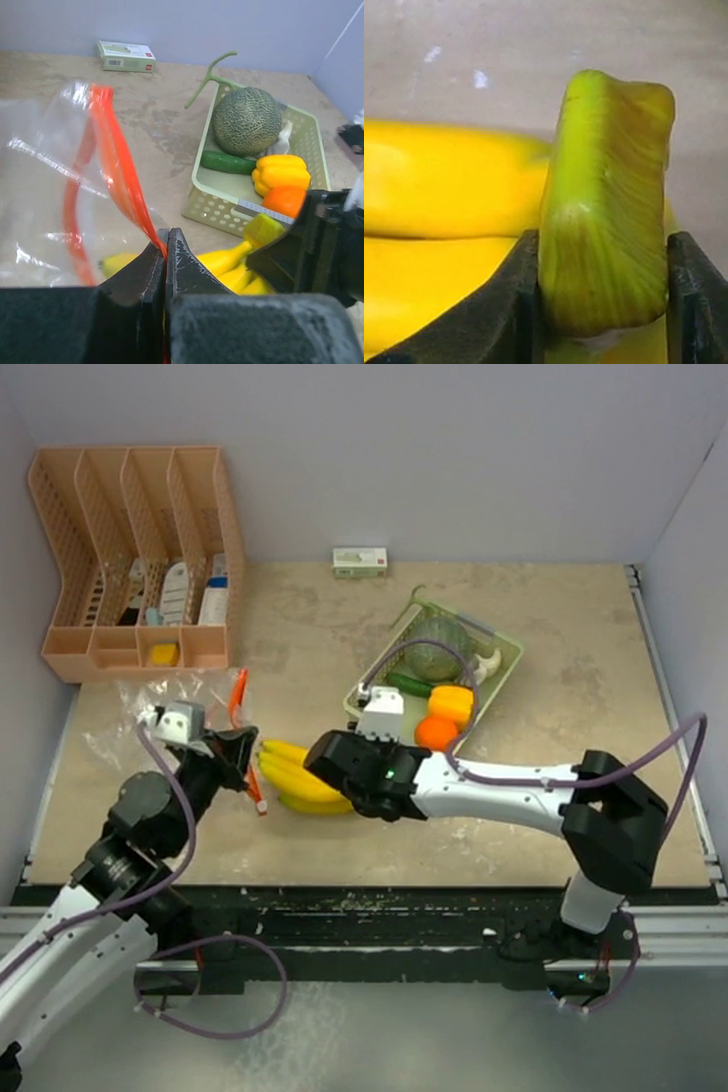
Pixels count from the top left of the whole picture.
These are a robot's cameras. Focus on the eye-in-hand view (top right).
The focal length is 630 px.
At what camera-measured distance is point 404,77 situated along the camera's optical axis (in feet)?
0.822

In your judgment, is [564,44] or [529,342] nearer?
[529,342]

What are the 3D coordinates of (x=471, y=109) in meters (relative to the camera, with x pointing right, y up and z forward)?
(-0.028, 0.028, 0.245)

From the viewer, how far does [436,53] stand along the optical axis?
24.7 cm

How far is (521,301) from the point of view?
10.2cm

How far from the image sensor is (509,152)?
170 millimetres

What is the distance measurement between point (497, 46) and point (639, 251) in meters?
0.148

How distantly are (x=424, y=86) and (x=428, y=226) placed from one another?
9.3 centimetres

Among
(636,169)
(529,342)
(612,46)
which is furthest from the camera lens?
(612,46)

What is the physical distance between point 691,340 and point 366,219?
110mm

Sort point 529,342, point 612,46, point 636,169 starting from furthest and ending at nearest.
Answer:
point 612,46 → point 636,169 → point 529,342

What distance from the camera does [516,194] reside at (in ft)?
0.541

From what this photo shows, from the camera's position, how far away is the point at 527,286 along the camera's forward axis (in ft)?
0.361

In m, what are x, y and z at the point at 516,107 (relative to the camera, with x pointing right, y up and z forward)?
(-0.011, 0.028, 0.241)

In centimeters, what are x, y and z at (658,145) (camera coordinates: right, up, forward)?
(2.3, 0.7, 12.5)

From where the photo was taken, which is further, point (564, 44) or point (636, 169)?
point (564, 44)

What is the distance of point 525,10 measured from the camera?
239mm

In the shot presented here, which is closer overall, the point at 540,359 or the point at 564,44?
the point at 540,359

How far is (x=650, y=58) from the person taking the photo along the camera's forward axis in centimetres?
22.9

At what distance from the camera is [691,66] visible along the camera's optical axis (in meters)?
0.225

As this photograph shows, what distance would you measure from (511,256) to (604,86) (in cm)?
3.9

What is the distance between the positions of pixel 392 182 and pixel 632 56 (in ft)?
0.342

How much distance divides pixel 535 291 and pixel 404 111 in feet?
0.514
